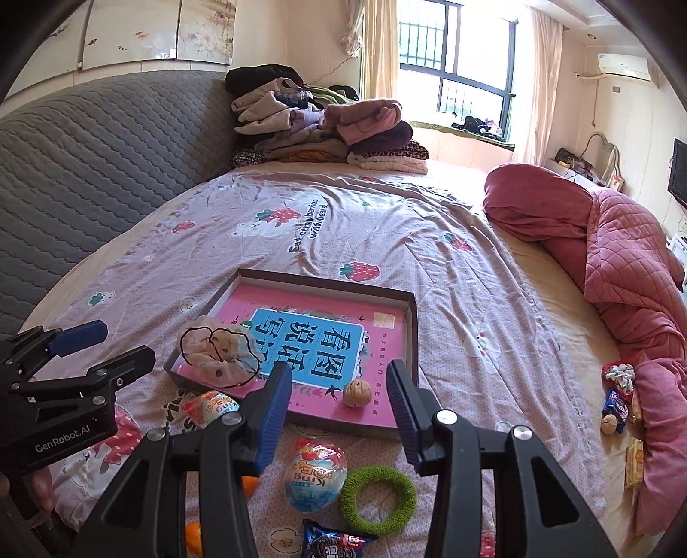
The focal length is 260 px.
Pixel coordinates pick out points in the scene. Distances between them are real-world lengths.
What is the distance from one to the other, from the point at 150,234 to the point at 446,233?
782mm

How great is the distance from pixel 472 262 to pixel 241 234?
52.4 centimetres

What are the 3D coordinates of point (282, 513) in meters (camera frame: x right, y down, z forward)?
(-0.056, 0.203, 0.186)

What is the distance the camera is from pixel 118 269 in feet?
1.456

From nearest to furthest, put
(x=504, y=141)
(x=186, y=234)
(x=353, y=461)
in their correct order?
(x=353, y=461) < (x=186, y=234) < (x=504, y=141)

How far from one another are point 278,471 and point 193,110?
4.363ft

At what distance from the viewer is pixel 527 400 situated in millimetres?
272

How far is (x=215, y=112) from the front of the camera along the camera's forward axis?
947 mm

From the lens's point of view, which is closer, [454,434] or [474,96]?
[454,434]

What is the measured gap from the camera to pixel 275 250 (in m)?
0.523

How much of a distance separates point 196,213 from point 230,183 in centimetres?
25.1

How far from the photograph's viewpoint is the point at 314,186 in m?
0.806

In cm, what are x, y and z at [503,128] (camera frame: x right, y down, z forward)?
(205.4, -217.5, 233.8)

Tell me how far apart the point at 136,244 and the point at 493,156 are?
3.046 metres

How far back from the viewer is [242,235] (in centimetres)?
56.2

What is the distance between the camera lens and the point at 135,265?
1.523 feet

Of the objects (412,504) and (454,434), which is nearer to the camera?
(454,434)

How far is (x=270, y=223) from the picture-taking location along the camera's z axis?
608 millimetres

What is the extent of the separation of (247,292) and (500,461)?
42.8 cm

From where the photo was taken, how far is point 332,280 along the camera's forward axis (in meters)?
0.420

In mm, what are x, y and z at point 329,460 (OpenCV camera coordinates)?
(-9, 138, 196)

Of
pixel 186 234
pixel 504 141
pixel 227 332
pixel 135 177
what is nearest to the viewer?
pixel 227 332

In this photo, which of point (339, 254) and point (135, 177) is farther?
point (135, 177)
